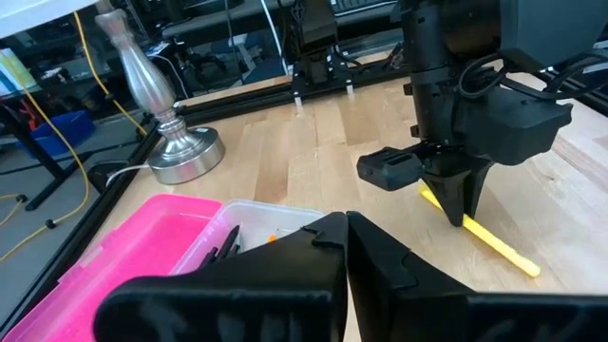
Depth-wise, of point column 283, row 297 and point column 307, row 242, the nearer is point column 283, row 297.
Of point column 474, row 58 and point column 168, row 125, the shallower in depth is point column 474, row 58.
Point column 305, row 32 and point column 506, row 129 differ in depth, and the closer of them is point column 506, row 129.
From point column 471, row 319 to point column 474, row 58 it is 9 in.
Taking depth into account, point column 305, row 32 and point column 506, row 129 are 16 in apart.
